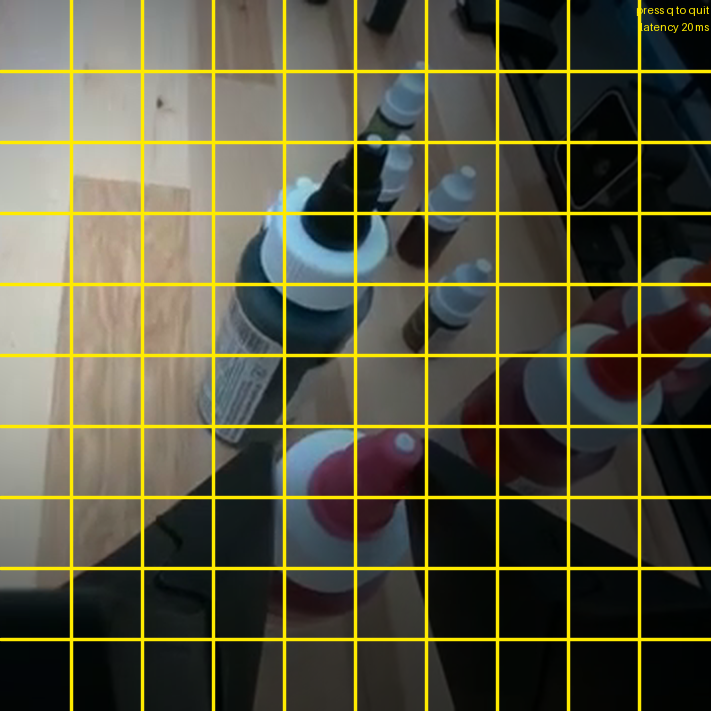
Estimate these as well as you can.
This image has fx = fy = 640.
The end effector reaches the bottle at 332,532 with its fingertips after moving 0.2 centimeters to the left, 0.9 centimeters down and 0.5 centimeters back.
